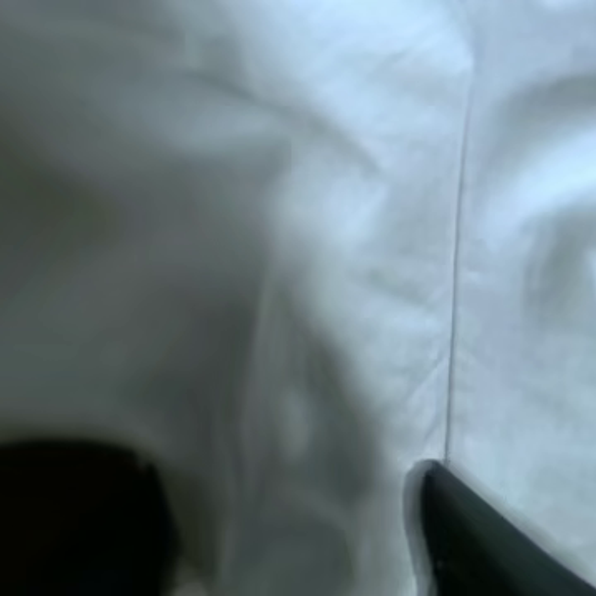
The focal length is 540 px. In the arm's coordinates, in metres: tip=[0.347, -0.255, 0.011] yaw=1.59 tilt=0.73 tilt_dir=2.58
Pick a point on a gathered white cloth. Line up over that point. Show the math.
Gathered white cloth: pixel (297, 242)
Where the gripper would land: (257, 474)
Gap right in the picture ≈ 0.009 m
Gap up in the picture ≈ 0.049 m
Picture right, in the arm's axes = (cos(yaw), sin(yaw)) = (cos(1.59), sin(1.59)) = (-0.019, 1.000)
Picture up, in the arm's axes = (-sin(yaw), cos(yaw)) = (-1.000, -0.019)
Move = gap right × picture right + gap up × picture up = 0.009 × (-0.019, 1.000) + 0.049 × (-1.000, -0.019) = (-0.049, 0.008) m
Target = tip + move = (0.347, -0.255) + (-0.049, 0.008) = (0.298, -0.247) m
Distance to move = √((-0.049)² + 0.008²) = 0.050 m
Lined up to begin with (within 0.02 m)? 0.050 ≥ 0.02, so no
